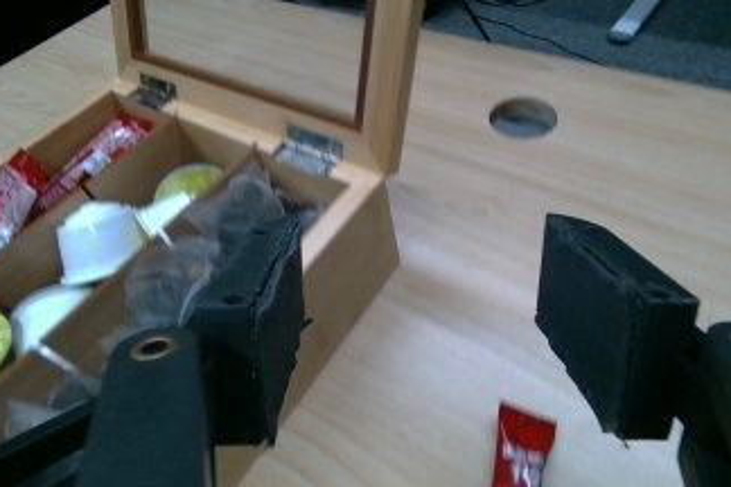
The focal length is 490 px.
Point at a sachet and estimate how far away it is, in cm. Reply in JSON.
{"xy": [522, 445], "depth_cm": 21.0}
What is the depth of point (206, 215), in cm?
23.8
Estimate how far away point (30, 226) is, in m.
0.26
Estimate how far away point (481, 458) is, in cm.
22.0
